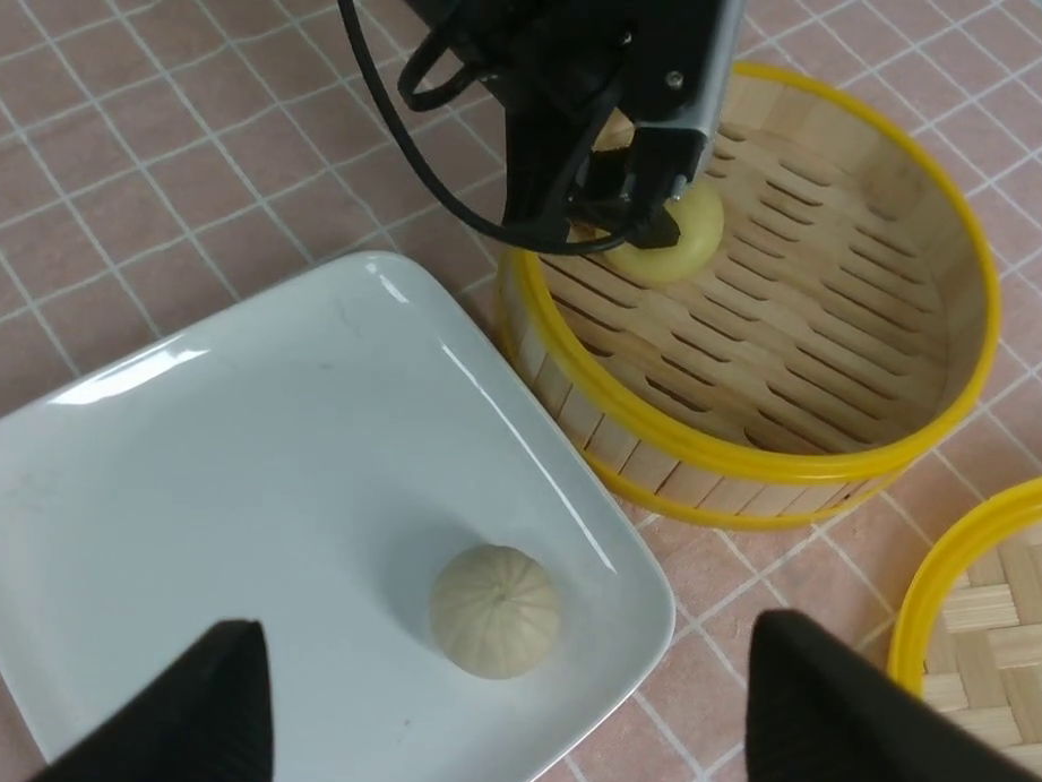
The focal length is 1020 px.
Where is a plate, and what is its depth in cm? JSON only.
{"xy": [259, 477], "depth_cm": 45.2}
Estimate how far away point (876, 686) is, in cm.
9.6
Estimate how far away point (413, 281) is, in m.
0.486
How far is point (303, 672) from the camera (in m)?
0.415
